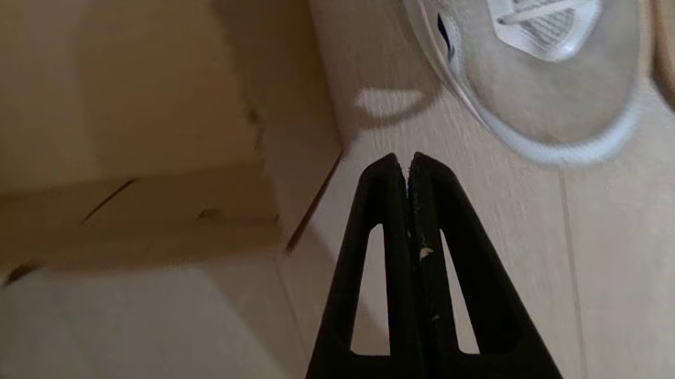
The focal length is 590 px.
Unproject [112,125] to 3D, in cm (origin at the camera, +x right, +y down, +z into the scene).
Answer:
(-16.0, -4.5, 42.4)

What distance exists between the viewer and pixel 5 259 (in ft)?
1.110

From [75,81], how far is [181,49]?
86 mm

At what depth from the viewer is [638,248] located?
37.9 cm

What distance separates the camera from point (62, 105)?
0.426 metres

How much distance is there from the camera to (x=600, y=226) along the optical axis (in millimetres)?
379

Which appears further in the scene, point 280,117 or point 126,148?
point 126,148

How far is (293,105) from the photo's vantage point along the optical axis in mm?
304

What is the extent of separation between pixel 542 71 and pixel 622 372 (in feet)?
0.824

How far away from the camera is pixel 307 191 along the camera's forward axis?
297 mm

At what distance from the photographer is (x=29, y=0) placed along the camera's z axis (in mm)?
397

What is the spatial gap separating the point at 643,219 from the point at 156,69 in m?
0.333

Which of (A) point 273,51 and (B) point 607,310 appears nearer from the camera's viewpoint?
(A) point 273,51

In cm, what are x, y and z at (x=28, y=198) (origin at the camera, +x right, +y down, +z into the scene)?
(-23.0, 0.6, 44.7)

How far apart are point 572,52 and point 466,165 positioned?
0.111 metres

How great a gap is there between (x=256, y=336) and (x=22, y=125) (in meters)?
0.238

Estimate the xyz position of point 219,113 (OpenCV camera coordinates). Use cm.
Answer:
(-7.9, -5.2, 40.1)

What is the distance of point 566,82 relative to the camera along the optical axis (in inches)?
11.67

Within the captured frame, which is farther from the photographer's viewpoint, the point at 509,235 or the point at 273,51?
the point at 509,235

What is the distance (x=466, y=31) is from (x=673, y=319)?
25.3cm

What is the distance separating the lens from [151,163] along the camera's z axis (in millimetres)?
429
